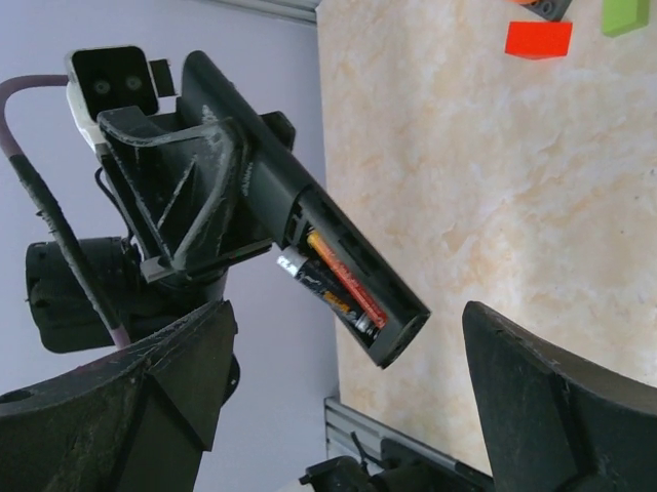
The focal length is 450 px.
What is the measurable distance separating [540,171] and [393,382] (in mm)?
347

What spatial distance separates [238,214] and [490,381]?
139 millimetres

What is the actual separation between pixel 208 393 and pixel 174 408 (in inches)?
0.95

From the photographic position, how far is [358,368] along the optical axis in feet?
2.26

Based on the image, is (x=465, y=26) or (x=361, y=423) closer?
(x=465, y=26)

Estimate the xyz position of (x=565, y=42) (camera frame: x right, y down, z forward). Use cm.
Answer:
(19.0, -16.4, 34.3)

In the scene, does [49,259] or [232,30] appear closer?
[49,259]

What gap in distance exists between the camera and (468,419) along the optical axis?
1.510 ft

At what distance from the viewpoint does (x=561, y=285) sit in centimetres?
35.4

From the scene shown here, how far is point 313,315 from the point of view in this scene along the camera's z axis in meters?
0.81

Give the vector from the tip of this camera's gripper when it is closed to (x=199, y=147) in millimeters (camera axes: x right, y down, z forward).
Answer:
(-58, -62, 35)

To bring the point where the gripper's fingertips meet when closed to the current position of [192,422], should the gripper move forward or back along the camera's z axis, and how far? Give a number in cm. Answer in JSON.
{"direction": "back", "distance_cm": 3.7}

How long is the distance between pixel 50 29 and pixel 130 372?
0.80 metres

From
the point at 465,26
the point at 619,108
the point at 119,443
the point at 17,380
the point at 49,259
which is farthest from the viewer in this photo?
the point at 17,380

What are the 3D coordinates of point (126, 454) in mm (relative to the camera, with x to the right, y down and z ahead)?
(-36, 37, 81)

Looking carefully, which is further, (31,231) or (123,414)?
(31,231)

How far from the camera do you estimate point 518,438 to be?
95mm

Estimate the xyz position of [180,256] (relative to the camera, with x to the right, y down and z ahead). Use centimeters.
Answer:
(-6.7, 0.5, 20.8)

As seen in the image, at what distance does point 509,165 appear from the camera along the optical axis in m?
0.40

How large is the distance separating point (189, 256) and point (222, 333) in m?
0.08

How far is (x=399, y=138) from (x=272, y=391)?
1.566 ft

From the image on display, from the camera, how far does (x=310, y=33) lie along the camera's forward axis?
86.5 centimetres

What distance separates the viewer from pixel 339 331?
74.6 cm

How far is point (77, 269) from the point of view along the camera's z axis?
0.24 meters

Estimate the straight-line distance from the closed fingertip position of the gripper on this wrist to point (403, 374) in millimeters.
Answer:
457

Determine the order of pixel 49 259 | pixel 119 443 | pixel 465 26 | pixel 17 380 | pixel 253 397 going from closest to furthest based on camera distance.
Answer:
pixel 119 443 → pixel 49 259 → pixel 465 26 → pixel 17 380 → pixel 253 397

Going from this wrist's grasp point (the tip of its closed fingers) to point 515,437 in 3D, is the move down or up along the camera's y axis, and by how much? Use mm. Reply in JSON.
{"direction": "down", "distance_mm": 22}
